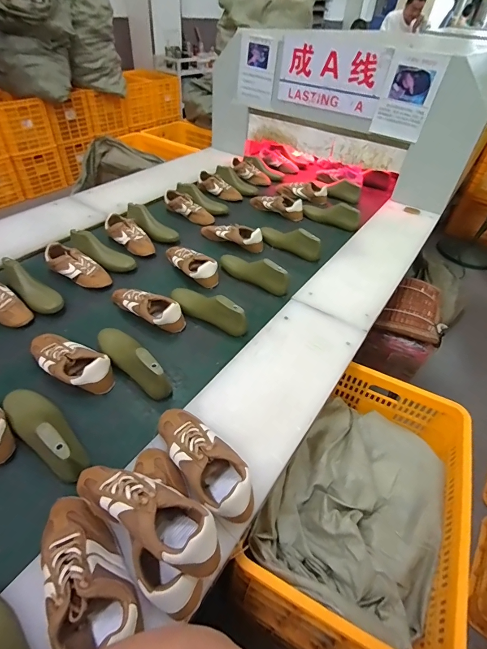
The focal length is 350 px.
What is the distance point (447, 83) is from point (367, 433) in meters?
1.371

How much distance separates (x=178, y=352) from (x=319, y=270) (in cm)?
56.7

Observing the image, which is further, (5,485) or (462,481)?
(462,481)

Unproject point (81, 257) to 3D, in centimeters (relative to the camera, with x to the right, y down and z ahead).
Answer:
(-52.0, -21.7, 111.5)

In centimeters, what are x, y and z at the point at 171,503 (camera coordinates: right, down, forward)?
(-10.4, 26.0, 50.3)

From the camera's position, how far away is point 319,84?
159.8cm

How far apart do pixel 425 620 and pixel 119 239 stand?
1344 millimetres

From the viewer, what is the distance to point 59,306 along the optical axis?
98.2 cm

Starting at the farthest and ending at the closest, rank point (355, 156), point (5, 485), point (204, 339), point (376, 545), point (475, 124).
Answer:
1. point (355, 156)
2. point (475, 124)
3. point (204, 339)
4. point (376, 545)
5. point (5, 485)

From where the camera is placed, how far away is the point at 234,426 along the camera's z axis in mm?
744

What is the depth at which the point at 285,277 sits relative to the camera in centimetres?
110.3

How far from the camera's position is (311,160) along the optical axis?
2074 millimetres

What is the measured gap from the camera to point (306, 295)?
3.561ft

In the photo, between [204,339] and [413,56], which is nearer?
[204,339]

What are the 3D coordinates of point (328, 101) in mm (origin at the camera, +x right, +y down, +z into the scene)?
(397, -1039, 1617)

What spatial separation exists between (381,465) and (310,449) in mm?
195

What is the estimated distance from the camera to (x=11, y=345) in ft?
2.923

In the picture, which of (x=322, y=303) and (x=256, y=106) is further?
(x=256, y=106)

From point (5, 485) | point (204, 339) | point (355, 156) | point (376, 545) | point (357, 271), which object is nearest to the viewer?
point (5, 485)

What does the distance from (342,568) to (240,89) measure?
6.765 ft

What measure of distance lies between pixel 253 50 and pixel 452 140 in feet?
3.327

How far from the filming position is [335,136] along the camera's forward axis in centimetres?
167.5

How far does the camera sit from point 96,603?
1.621 ft
